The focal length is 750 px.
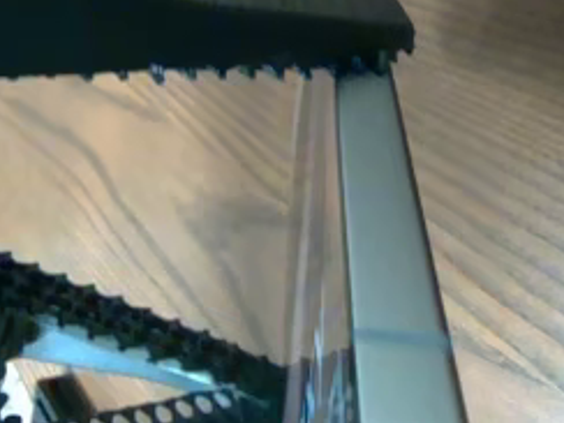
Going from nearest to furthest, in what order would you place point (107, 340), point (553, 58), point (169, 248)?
point (107, 340) → point (553, 58) → point (169, 248)

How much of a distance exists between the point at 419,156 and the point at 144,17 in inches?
7.33

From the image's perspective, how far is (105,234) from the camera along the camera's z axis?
473 millimetres

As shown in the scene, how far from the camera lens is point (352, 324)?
6.1cm

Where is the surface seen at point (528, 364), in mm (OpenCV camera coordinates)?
(73, 44, 220)

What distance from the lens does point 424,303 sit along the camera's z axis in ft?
0.20

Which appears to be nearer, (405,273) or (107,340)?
(405,273)

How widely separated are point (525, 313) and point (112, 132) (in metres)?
0.31

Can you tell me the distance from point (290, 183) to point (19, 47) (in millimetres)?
243

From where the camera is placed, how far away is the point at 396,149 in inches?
3.16

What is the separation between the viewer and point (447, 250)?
0.800ft

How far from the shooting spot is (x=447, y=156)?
0.24 metres

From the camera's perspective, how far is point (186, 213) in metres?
0.39

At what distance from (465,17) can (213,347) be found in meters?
0.14

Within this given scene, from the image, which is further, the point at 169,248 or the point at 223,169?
the point at 169,248

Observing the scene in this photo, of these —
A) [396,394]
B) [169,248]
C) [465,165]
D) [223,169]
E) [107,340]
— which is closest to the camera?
[396,394]

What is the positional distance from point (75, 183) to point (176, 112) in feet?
0.48

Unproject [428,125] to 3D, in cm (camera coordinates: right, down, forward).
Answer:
(5.0, -2.9, 24.7)

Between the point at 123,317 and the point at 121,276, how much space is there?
0.30m

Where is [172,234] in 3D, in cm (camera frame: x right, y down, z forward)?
(-5.6, 1.1, 40.2)

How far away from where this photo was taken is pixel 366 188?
7.5cm

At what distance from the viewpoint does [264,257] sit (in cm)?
33.1

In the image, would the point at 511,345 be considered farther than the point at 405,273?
Yes
